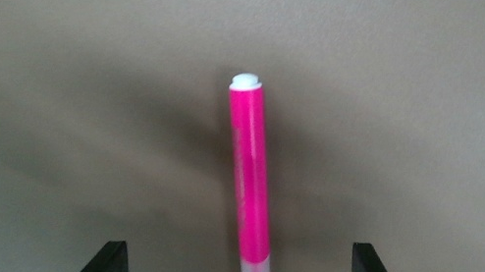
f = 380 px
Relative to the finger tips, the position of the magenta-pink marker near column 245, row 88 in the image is higher.
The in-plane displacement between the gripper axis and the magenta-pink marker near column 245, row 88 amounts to 0.001 m to the right and 0.069 m up.
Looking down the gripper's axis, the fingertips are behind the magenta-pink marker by 0.021 m.
